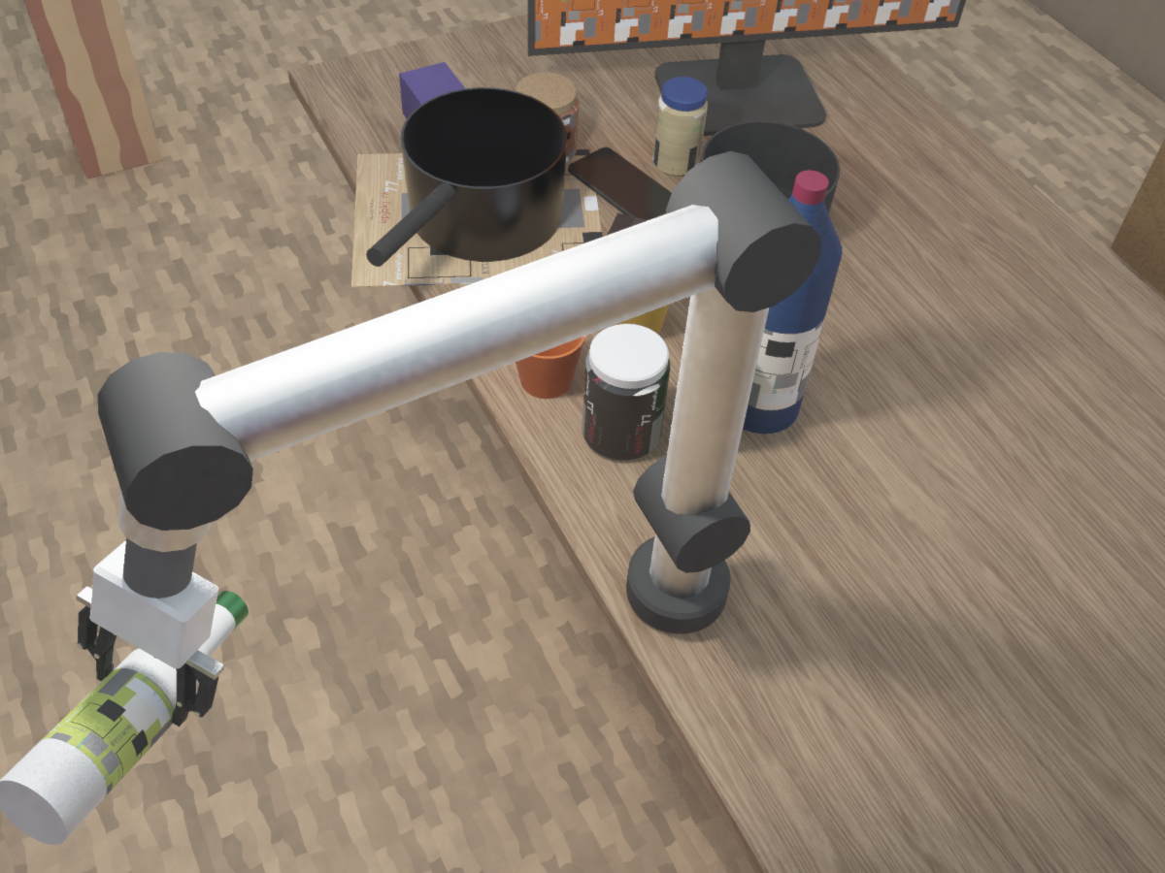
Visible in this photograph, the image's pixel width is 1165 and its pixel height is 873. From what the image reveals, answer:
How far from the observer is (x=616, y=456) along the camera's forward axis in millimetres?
1267

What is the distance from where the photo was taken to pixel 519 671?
1.800 metres

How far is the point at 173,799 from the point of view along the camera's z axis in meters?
1.652

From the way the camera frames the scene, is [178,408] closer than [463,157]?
Yes

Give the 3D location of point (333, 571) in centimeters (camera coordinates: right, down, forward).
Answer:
(-39.5, 21.5, 190.0)

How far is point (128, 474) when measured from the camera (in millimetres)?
696

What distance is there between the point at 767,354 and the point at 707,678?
1.094 ft

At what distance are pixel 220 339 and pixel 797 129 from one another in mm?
1192

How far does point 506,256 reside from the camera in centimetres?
146.6

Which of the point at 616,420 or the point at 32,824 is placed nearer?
the point at 32,824

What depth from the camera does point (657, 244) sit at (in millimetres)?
781

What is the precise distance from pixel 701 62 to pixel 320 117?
554mm

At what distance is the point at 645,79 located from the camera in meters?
1.733

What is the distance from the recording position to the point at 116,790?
5.439ft

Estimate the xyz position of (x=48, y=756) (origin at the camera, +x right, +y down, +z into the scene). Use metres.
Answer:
(-0.365, 0.218, 0.817)

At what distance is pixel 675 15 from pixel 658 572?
32.82 inches

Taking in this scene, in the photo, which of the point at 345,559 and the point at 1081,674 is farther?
the point at 345,559

